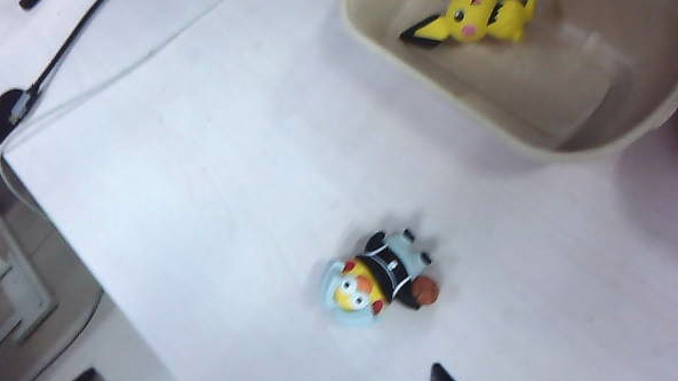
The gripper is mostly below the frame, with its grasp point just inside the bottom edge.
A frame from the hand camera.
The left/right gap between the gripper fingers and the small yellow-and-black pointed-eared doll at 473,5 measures 9.6 cm to the right.
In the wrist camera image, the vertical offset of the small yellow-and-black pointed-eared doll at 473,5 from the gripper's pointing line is 0.4 cm up.
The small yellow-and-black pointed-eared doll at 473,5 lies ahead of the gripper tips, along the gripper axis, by 25.6 cm.
